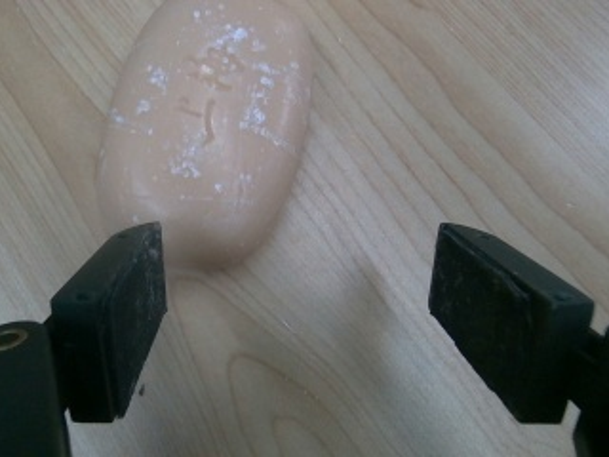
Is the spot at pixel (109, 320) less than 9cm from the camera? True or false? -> true
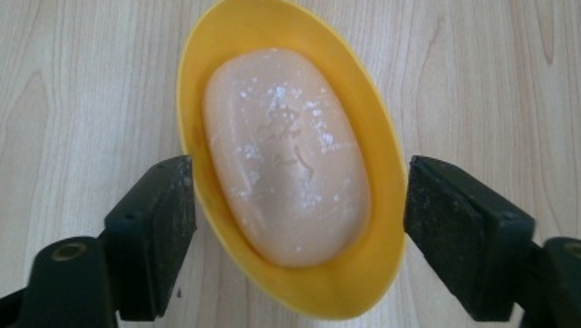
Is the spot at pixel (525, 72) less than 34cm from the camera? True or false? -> true
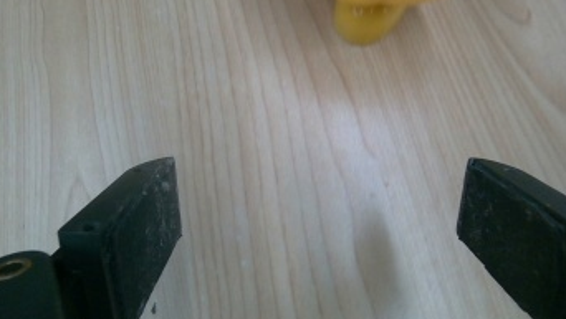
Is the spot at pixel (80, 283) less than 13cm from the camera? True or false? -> true
